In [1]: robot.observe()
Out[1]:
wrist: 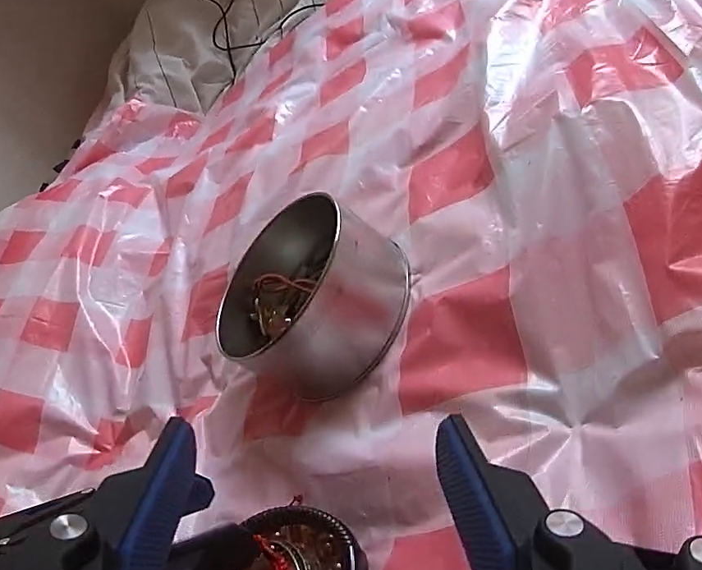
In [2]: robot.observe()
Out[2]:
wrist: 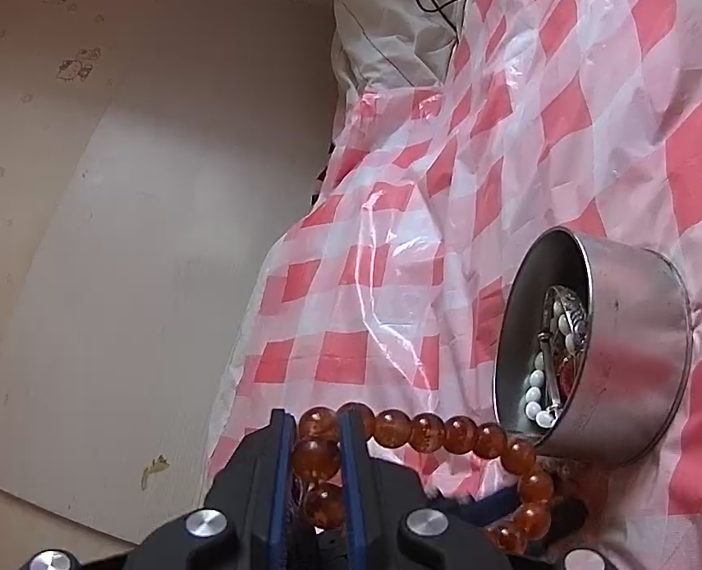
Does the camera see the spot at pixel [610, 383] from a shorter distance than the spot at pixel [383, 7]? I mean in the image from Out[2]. Yes.
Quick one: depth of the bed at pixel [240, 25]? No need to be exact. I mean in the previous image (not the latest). ~787 mm.
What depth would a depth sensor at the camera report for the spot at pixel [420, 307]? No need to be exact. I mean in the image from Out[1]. ~223 mm.
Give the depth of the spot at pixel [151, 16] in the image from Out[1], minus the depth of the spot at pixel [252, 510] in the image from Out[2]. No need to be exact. 719 mm.
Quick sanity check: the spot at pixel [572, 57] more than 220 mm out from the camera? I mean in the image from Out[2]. Yes.
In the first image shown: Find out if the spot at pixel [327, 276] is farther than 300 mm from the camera No.
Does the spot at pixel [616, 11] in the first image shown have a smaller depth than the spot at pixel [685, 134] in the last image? No.
